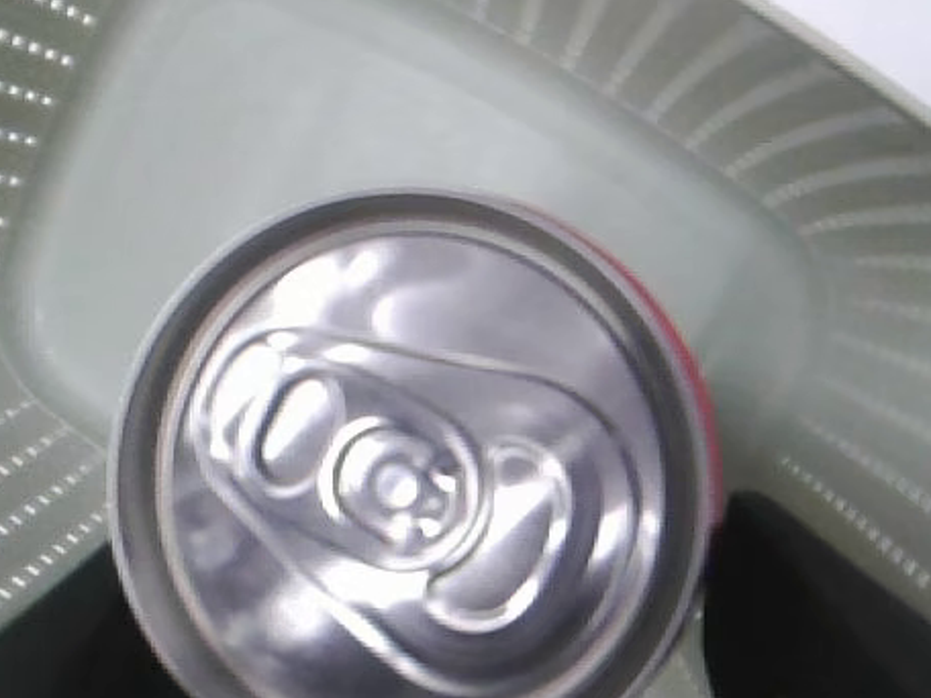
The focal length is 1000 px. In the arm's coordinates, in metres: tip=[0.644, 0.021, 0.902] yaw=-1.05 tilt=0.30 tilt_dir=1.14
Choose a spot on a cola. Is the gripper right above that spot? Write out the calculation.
Cola: at (411, 494)
Spot straight below the gripper: (456, 585)
Gap right in the picture ~ 0.000 m
Gap up in the picture ~ 0.018 m
Picture right, in the arm's axes = (cos(yaw), sin(yaw)) = (cos(-1.05), sin(-1.05)) = (0.498, -0.867)
Picture up, in the arm's axes = (-sin(yaw), cos(yaw)) = (0.867, 0.498)
Move = gap right * picture right + gap up * picture up = 0.000 * (0.498, -0.867) + 0.018 * (0.867, 0.498) = (0.016, 0.009) m
Goal = tip + move = (0.644, 0.021) + (0.016, 0.009) = (0.660, 0.030) m
Length of the move = sqrt(0.016**2 + 0.009**2) = 0.018 m
Lined up (within 0.02 m)? 0.018 < 0.02, so yes
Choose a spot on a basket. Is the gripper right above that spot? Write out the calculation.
Basket: at (870, 331)
Spot straight below the gripper: (456, 585)
Gap right in the picture ~ 0.069 m
Gap up in the picture ~ 0.019 m
Picture right, in the arm's axes = (cos(yaw), sin(yaw)) = (cos(-1.05), sin(-1.05)) = (0.498, -0.867)
Picture up, in the arm's axes = (-sin(yaw), cos(yaw)) = (0.867, 0.498)
Move = gap right * picture right + gap up * picture up = 0.069 * (0.498, -0.867) + 0.019 * (0.867, 0.498) = (0.051, -0.050) m
Goal = tip + move = (0.644, 0.021) + (0.051, -0.050) = (0.695, -0.029) m
Length of the move = sqrt(0.051**2 + (-0.050)**2) = 0.071 m
Lined up (within 0.02 m)? 0.071 >= 0.02, so no
